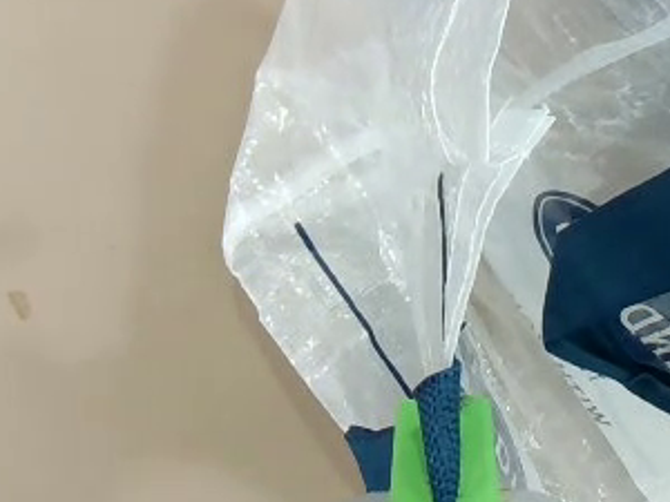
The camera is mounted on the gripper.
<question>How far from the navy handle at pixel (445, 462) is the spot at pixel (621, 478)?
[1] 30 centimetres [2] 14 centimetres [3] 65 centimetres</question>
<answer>1</answer>
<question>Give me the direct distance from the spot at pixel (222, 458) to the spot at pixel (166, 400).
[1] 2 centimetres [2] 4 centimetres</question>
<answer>2</answer>
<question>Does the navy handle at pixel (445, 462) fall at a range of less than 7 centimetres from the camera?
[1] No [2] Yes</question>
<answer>1</answer>
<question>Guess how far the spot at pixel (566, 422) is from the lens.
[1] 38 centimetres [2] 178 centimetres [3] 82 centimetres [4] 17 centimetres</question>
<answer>1</answer>
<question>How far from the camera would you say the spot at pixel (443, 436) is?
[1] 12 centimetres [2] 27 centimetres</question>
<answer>1</answer>
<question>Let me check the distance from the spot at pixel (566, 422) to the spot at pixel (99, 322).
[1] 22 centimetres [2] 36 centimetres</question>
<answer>1</answer>
